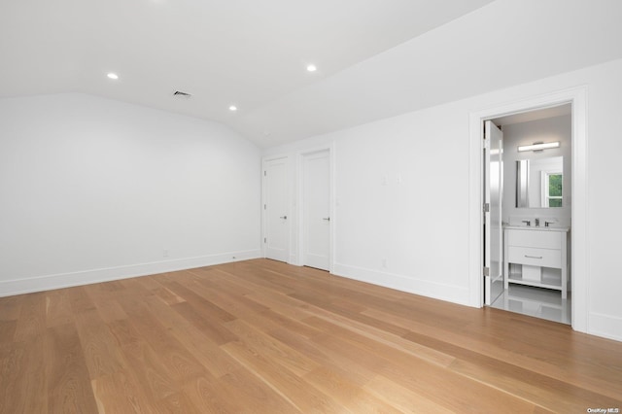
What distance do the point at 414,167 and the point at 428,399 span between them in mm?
2820

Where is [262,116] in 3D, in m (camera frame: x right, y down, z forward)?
(-0.90, -1.71, 5.11)

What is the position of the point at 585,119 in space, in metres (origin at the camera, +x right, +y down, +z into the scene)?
(2.58, -0.83, 2.55)

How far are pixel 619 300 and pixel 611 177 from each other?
110 cm

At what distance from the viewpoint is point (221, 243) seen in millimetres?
5801

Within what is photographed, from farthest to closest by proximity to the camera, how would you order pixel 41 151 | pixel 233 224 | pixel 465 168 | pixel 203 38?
1. pixel 233 224
2. pixel 41 151
3. pixel 465 168
4. pixel 203 38

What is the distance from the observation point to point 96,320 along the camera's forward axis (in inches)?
117

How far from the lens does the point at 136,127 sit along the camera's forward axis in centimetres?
478

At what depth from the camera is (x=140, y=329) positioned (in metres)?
2.72

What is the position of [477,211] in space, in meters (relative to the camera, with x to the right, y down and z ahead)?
(1.97, 0.05, 3.21)

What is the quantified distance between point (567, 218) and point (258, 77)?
4.81m

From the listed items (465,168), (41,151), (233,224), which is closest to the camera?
(465,168)

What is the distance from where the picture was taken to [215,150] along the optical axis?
573 cm

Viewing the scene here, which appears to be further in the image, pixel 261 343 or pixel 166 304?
pixel 166 304

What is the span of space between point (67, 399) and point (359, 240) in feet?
12.1

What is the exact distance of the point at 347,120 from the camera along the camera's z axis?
14.5 ft

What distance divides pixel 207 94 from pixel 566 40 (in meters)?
4.30

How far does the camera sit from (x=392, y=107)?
3.83 meters

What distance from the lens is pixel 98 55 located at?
309cm

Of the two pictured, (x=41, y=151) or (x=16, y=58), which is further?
(x=41, y=151)

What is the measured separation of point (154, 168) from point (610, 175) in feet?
20.2

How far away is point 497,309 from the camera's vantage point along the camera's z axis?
3.19m

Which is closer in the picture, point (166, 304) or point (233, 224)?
point (166, 304)
